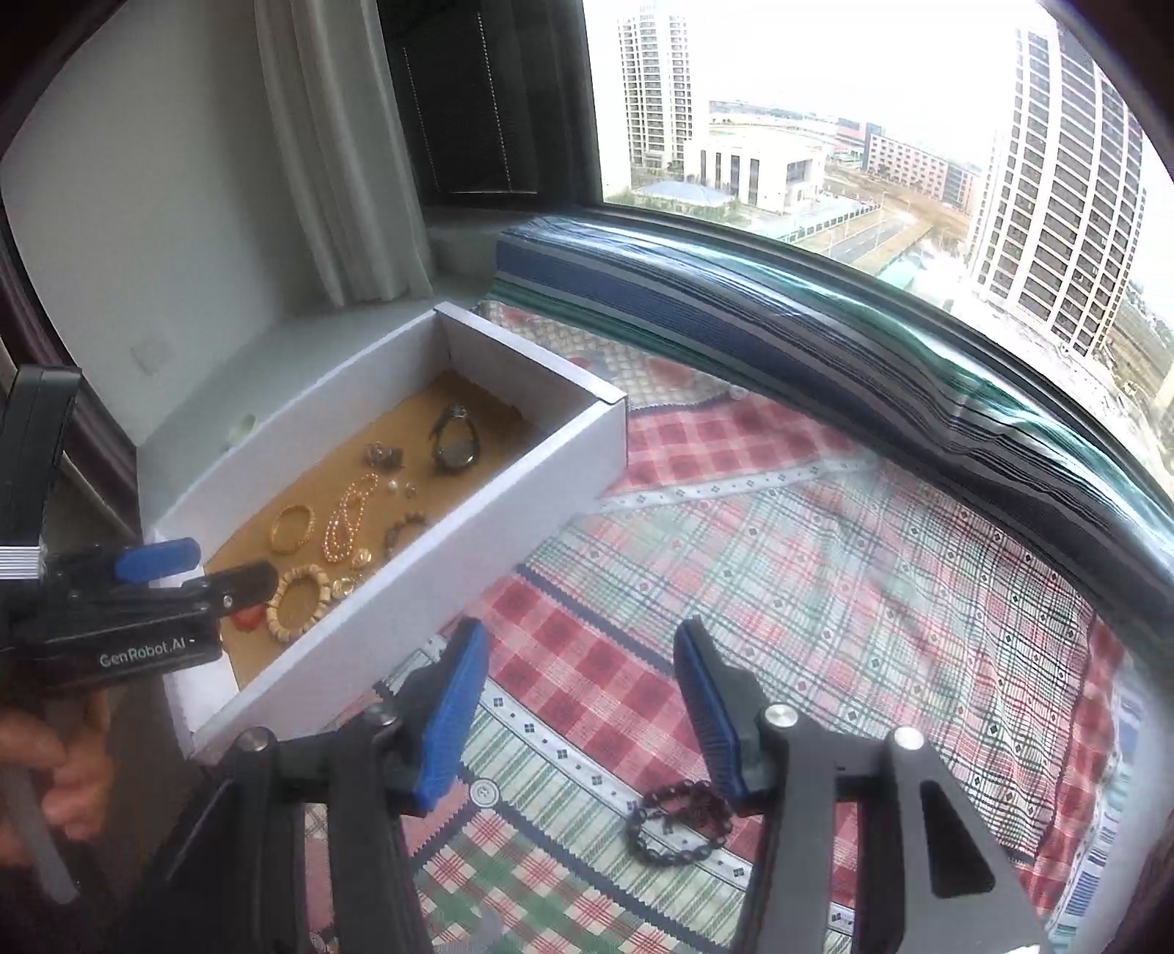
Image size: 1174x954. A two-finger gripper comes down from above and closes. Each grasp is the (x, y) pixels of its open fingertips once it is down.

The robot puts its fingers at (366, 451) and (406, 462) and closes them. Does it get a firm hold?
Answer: Yes

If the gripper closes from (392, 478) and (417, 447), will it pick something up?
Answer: No

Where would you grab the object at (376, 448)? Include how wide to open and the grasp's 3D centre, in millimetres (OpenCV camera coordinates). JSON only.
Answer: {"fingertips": [[357, 459], [417, 452]], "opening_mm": 81, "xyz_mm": [-223, -59, 487]}

